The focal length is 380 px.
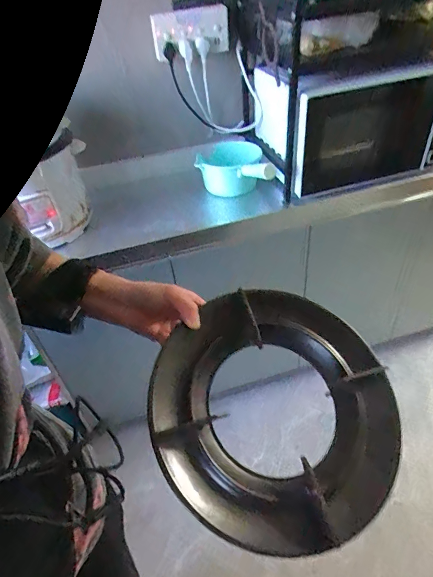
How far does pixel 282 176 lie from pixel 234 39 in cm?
37.8

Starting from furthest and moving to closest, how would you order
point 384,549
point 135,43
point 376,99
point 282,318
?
point 384,549, point 135,43, point 376,99, point 282,318

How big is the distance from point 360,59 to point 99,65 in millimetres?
627

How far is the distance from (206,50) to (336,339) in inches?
33.02

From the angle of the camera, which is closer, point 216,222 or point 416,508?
point 216,222

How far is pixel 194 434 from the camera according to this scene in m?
0.360

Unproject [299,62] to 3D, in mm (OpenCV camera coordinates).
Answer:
(169, -456, 771)

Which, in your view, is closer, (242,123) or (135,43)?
(135,43)

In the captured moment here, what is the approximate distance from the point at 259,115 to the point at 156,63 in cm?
29.2

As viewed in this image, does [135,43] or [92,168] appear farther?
[92,168]

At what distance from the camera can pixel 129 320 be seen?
1.408ft

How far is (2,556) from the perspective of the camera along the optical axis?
324 millimetres

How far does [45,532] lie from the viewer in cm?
35.5

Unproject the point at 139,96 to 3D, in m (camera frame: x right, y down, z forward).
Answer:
(-0.202, -0.506, 1.005)

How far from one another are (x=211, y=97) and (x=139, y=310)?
821 mm

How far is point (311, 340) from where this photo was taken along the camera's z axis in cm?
44.0

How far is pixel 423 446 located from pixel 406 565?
1.115ft

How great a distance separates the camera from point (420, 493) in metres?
1.119

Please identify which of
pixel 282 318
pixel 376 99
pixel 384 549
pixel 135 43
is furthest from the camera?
pixel 384 549

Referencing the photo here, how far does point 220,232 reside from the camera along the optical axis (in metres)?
0.926

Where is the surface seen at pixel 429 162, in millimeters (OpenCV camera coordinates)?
(557, -331, 998)

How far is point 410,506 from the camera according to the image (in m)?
1.100

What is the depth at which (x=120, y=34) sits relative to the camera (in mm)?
926
